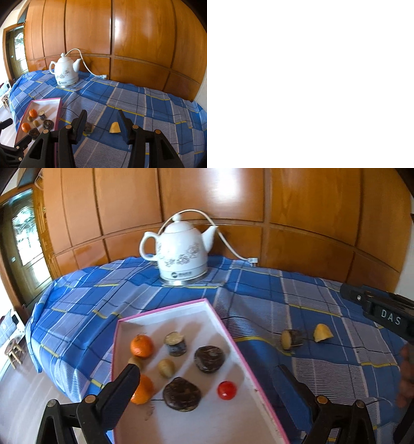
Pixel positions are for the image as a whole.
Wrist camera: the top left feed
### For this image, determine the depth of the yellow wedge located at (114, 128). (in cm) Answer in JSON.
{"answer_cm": 22.3}

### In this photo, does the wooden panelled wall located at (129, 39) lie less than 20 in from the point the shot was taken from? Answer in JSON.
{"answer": true}

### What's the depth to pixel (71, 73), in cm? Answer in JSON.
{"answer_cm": 41.8}

